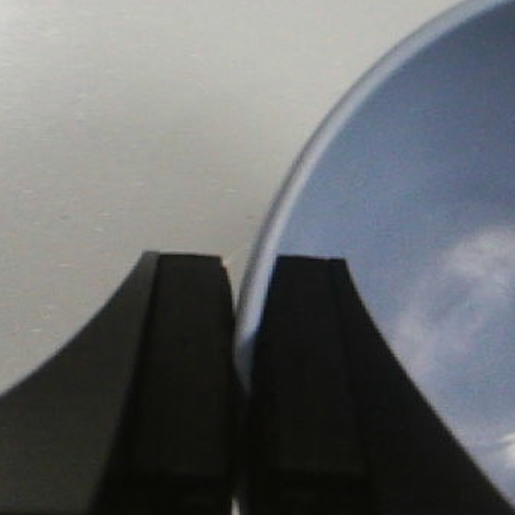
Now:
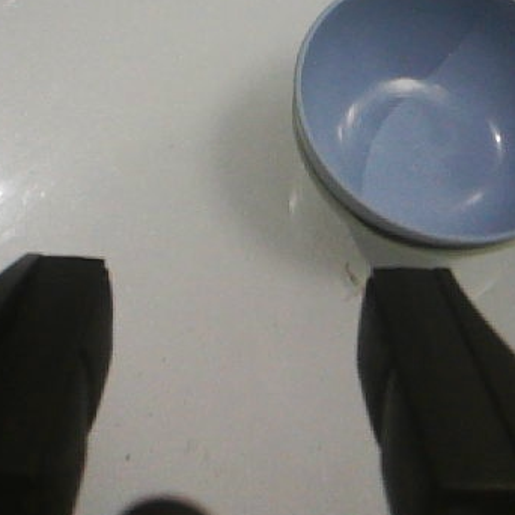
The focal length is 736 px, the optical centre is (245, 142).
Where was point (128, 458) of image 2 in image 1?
out of view
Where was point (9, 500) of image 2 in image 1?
on the gripper
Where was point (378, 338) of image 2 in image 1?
on the gripper
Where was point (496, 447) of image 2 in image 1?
on the gripper
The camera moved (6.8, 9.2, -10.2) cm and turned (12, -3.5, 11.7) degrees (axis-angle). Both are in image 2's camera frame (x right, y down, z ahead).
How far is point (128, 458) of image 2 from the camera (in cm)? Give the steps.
In image 1: out of view, so can't triangulate
Depth by eye ~ 33.3 cm
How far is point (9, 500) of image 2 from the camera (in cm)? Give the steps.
In image 1: it moves with the camera, so can't triangulate
Depth by eye ~ 7.7 cm
